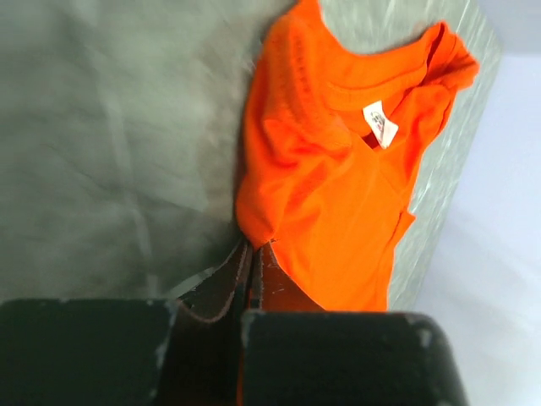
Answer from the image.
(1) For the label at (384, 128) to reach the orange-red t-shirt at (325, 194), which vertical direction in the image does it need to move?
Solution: down
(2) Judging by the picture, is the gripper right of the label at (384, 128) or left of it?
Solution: left
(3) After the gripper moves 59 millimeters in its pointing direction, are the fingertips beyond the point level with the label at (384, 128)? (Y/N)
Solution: N
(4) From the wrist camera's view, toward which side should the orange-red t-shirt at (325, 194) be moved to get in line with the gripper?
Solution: left
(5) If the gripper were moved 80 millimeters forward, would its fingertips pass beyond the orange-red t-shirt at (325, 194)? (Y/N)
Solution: Y
